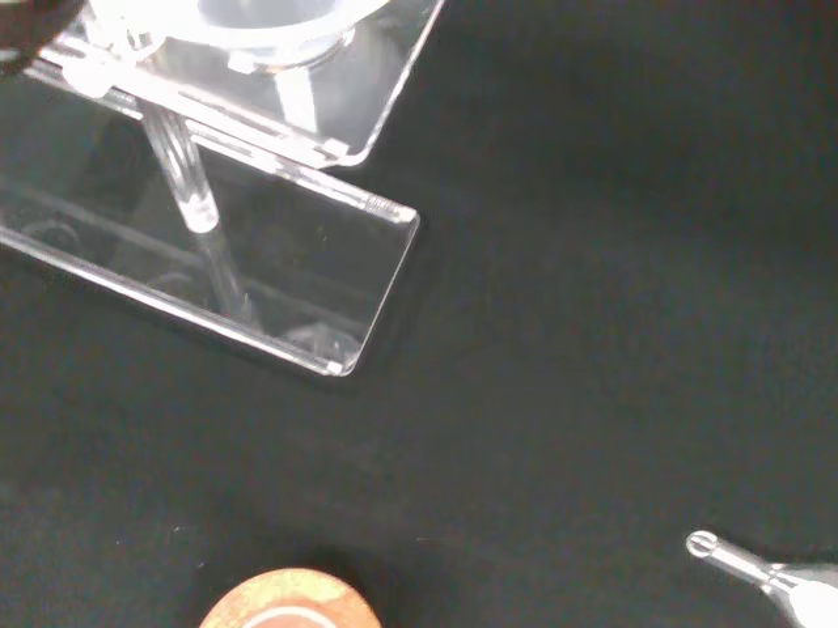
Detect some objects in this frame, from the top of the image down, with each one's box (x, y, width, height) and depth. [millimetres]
1. clear acrylic stand: [0, 0, 441, 375], 339 mm
2. orange round object: [200, 568, 181, 60], 320 mm

